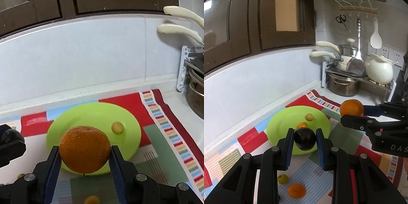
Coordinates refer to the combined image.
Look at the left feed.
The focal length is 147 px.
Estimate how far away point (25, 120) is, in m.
0.419
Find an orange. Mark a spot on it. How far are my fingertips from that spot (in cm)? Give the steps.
Where the fingertips would meet: pixel (86, 150), depth ~ 12.9 cm
Orange: pixel (84, 148), depth ~ 9.7 cm
Forward = object depth - fingertip depth = 9.7 - 12.9 = -3.2 cm
Right of the fingertips ~ -0.1 cm
Down from the fingertips ~ -1.0 cm
Total distance = sqrt(forward**2 + right**2 + down**2) = sqrt((-3.2)**2 + (-0.1)**2 + (-1.0)**2) = 3.4 cm
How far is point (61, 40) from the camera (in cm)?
33.3
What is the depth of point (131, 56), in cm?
37.9
